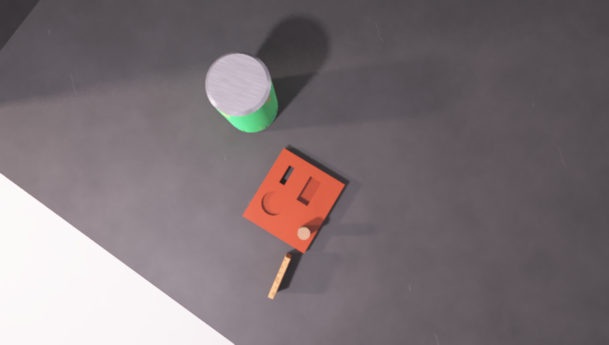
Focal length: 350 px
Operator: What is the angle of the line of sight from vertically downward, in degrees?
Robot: Roughly 4°
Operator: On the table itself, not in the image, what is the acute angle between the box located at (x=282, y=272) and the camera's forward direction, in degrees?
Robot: Roughly 22°
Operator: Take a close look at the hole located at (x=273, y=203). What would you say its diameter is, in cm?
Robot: Roughly 3 centimetres
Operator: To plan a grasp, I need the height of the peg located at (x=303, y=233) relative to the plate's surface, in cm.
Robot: Roughly 3 centimetres
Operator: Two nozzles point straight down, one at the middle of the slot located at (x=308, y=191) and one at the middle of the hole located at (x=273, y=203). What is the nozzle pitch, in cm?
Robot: Roughly 5 centimetres
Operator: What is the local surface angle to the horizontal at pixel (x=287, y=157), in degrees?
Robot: Roughly 0°
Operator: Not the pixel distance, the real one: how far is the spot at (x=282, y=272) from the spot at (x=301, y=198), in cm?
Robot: Roughly 10 centimetres
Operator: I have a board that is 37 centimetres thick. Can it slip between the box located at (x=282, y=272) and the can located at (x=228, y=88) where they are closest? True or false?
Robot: False
